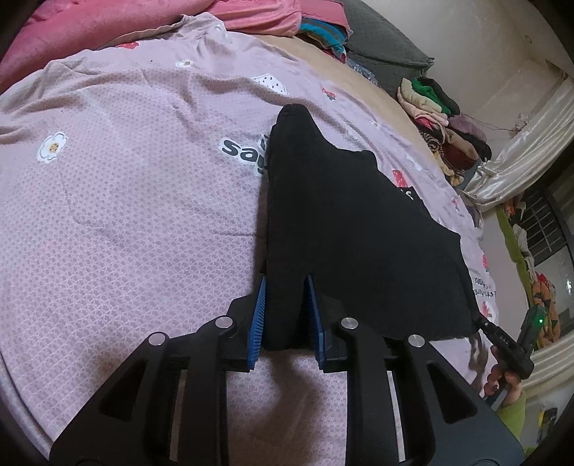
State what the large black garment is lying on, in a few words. A pale pink patterned bed sheet.
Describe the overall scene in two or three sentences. A black garment lies partly folded on a bed with a pale pink patterned sheet, with black gripper jaws at its near edge. On the right, a hand holds another black gripper that reaches the garment's far corner. A pile of clothes and a pale curtain are in the background.
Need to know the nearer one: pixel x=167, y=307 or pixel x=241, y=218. pixel x=167, y=307
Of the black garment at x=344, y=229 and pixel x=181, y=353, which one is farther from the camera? the black garment at x=344, y=229
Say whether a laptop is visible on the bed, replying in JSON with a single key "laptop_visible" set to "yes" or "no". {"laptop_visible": "no"}
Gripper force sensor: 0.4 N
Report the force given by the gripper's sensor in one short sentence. The gripper force sensor reads 0.4 N.
